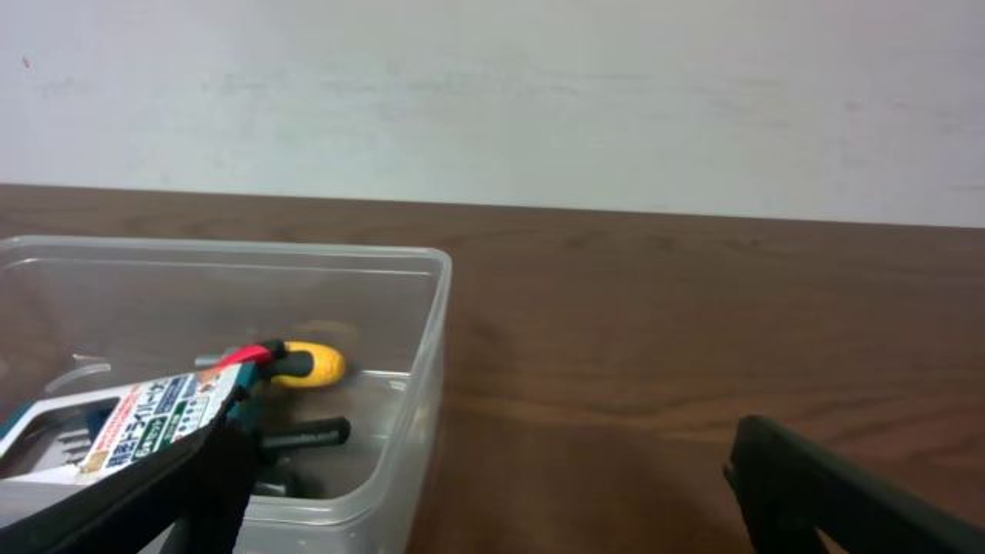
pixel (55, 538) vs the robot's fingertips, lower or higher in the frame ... lower
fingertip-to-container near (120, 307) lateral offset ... 26.2 cm left
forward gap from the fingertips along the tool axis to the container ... 23.6 cm
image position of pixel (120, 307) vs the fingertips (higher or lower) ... higher
